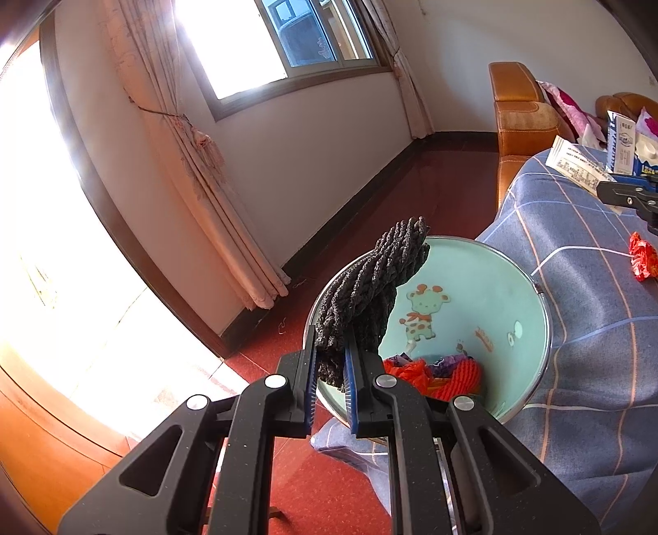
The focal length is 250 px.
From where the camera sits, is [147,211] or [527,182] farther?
[147,211]

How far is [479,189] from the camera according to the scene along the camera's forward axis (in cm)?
141.3

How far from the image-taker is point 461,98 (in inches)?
71.40

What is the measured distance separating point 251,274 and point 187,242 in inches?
10.79

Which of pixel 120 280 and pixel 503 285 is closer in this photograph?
pixel 503 285

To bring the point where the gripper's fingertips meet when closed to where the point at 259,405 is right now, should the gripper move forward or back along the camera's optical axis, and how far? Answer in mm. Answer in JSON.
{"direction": "back", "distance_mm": 67}

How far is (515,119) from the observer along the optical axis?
0.749 m

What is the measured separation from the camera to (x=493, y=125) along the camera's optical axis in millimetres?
1826

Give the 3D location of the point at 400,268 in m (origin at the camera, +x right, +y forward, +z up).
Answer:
(0.039, 0.136, 0.001)

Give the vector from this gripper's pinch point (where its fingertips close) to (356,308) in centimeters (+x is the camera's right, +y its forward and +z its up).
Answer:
(1.3, -1.4, 1.7)

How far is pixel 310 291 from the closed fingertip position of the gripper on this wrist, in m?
1.084

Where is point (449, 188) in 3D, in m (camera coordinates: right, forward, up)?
(0.823, 1.538, 0.560)

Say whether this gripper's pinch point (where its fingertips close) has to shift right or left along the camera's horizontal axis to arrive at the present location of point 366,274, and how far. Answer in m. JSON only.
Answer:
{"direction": "right", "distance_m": 0.019}

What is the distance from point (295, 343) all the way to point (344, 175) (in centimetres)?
103.9

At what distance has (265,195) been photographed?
1.083 meters

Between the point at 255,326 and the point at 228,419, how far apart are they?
1129 millimetres

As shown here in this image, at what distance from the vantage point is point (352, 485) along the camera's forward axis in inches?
20.51

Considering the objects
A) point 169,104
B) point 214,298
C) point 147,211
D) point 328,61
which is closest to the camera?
point 169,104

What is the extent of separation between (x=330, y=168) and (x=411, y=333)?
1234mm

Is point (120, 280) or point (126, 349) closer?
point (126, 349)

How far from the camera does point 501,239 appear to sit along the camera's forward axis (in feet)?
0.887

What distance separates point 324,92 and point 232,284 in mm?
1185

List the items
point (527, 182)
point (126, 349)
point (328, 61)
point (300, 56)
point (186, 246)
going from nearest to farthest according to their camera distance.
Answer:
point (527, 182)
point (186, 246)
point (300, 56)
point (328, 61)
point (126, 349)

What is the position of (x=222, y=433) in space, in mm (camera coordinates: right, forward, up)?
(-33, 60, -49)

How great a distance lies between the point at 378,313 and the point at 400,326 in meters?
0.242

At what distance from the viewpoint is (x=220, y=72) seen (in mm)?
791

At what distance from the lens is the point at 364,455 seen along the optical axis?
0.994 feet
